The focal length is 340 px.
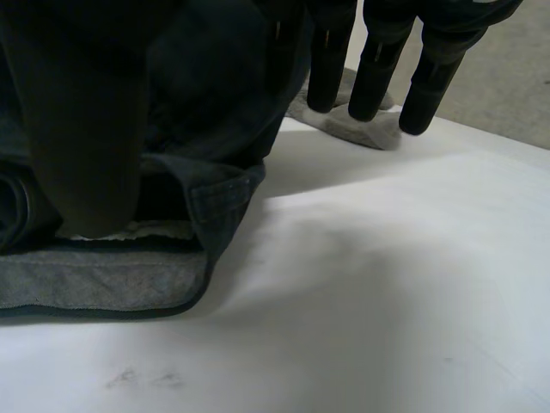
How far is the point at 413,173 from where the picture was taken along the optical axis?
34.6 cm

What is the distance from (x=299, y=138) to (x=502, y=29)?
47.0 centimetres

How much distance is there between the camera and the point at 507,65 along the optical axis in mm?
587

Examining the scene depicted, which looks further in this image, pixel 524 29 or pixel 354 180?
pixel 524 29

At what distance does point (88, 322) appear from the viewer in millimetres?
137

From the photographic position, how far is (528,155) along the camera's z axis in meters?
0.501

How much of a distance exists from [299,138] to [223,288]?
0.873 ft

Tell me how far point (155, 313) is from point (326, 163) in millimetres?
236

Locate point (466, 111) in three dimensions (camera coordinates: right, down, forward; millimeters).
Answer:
(381, -181, 659)

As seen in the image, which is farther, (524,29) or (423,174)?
(524,29)

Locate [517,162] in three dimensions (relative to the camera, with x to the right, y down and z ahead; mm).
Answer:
(332, -56, 453)

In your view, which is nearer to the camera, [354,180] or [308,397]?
[308,397]

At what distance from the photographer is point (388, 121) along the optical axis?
1.406ft

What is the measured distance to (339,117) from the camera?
0.447m

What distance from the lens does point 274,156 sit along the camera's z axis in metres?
0.334

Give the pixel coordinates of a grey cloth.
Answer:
(357, 125)

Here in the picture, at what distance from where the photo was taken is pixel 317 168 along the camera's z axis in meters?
0.321

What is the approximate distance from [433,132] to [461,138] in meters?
0.045
